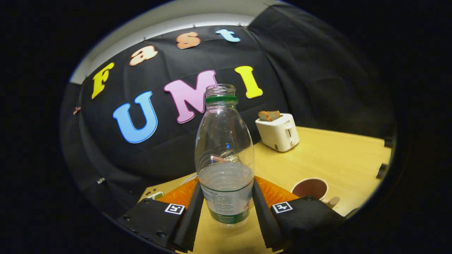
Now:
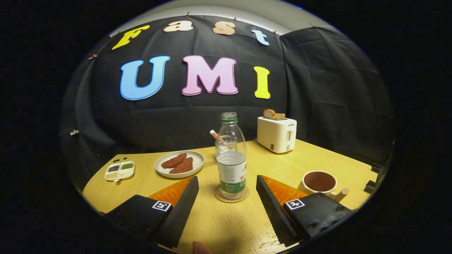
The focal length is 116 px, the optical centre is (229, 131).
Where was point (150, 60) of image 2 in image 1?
[135, 101]
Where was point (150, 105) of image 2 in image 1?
[155, 141]
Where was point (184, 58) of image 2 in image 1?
[165, 88]
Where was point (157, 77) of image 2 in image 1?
[149, 115]
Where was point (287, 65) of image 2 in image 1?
[267, 54]
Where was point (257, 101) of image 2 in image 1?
[251, 101]
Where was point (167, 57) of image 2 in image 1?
[149, 92]
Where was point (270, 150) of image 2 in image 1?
[276, 150]
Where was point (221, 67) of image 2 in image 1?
[203, 83]
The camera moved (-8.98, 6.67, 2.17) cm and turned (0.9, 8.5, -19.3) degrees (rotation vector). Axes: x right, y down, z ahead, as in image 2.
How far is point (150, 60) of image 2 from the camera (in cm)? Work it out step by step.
Same point in image 1: (135, 101)
Lens distortion: too large to triangulate
Depth by eye: about 40.3 cm
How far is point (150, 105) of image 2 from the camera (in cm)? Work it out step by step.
Same point in image 1: (155, 141)
Lens distortion: too large to triangulate
Depth by eye: about 47.0 cm
